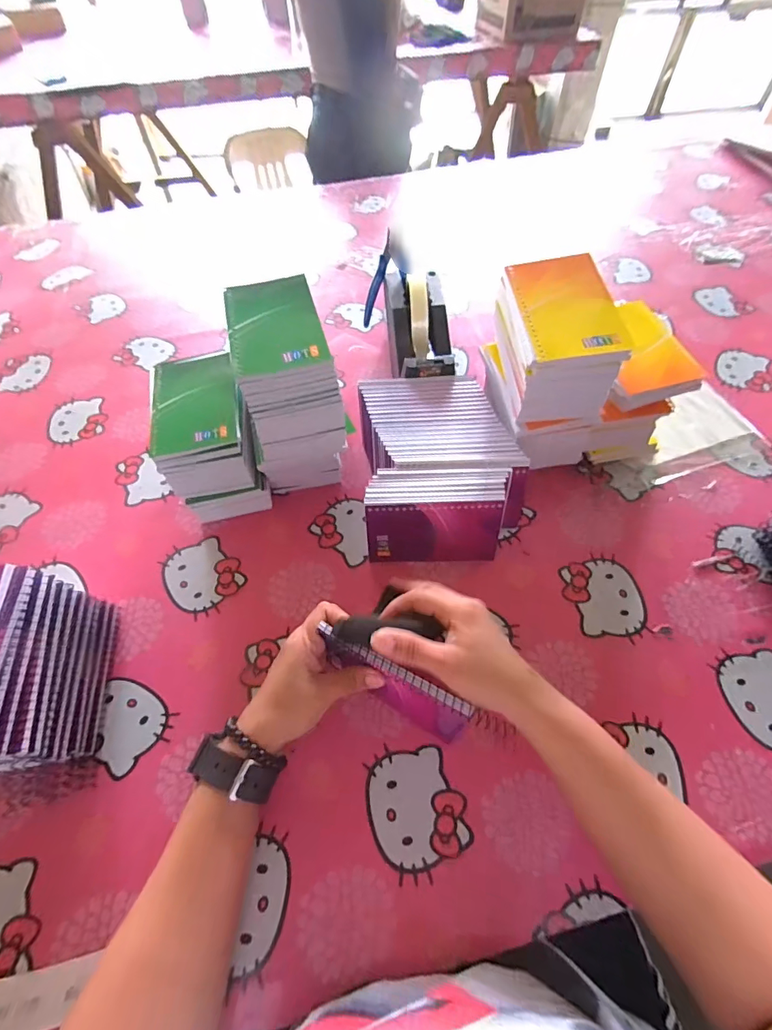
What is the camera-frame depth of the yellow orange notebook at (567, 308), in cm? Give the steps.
Edges: (506, 268), (627, 355)
Physical size parallel to the image plane ≈ 13.2 cm
Size in pixels = √((627 − 506)² + (355 − 268)²) = 149 px
Focal length ≈ 430 px
Distance = focal length × physical size ÷ size in pixels = 430 × 13.2 ÷ 149 = 38.1 cm
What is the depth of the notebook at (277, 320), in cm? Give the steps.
Edges: (228, 336), (319, 318)
Physical size parallel to the image plane ≈ 8.3 cm
Size in pixels = √((319 − 228)² + (336 − 318)²) = 93 px
Distance = focal length × physical size ÷ size in pixels = 430 × 8.3 ÷ 93 = 38.4 cm
